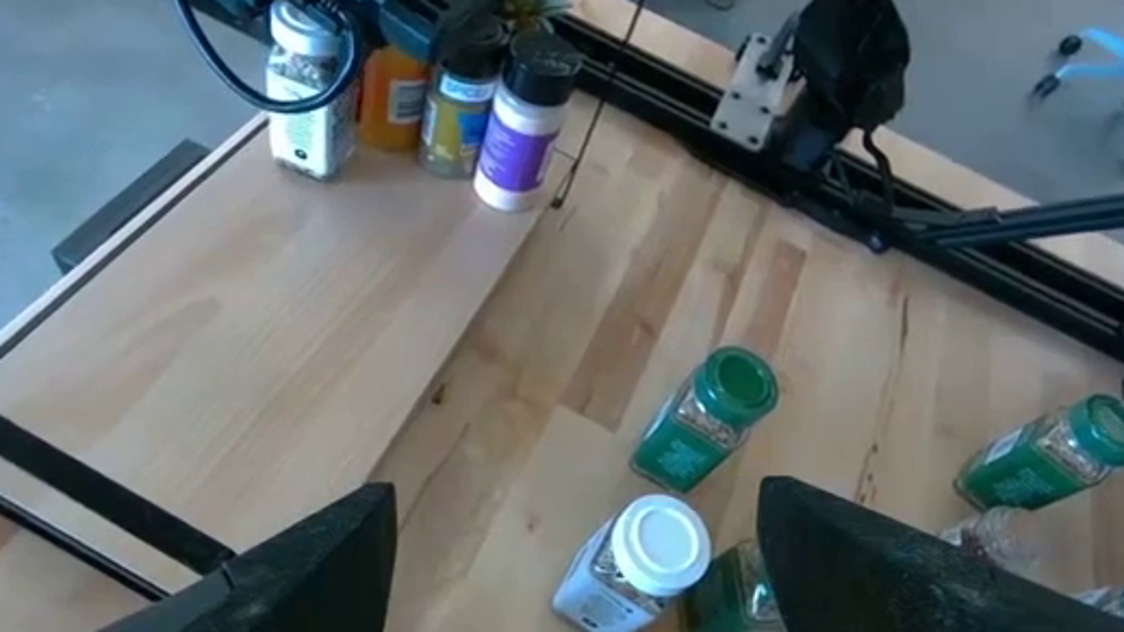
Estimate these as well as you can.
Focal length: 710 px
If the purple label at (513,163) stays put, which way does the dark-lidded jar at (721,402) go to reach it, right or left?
left
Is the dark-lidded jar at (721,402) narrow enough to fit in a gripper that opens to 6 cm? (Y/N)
Y
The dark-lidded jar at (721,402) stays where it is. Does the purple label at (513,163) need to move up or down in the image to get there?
down
